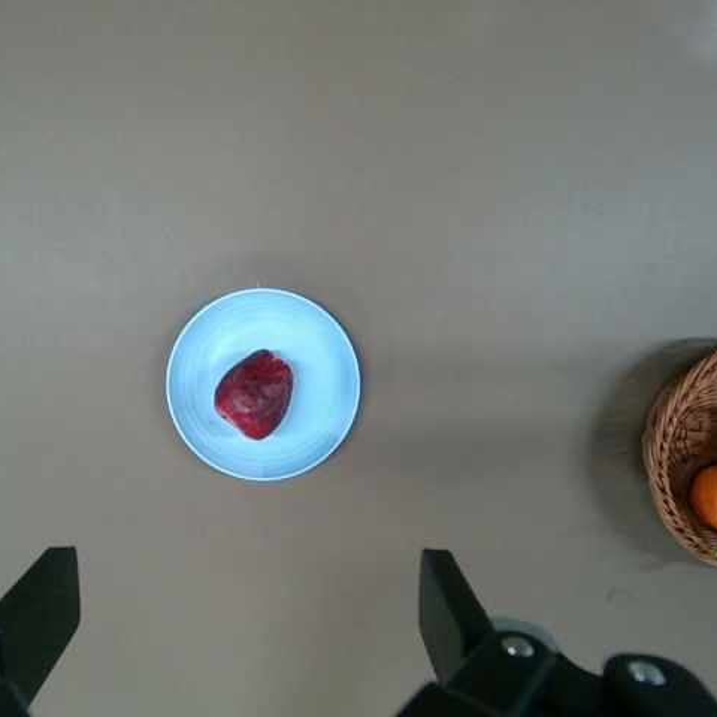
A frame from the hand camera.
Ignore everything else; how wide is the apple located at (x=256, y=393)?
For the apple located at (x=256, y=393), the width is 6.6 centimeters.
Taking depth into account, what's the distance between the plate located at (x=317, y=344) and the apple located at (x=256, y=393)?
The distance from the plate located at (x=317, y=344) to the apple located at (x=256, y=393) is 10.4 centimeters.
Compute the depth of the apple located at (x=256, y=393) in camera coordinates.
Looking through the camera, the apple located at (x=256, y=393) is about 53.8 centimeters away.
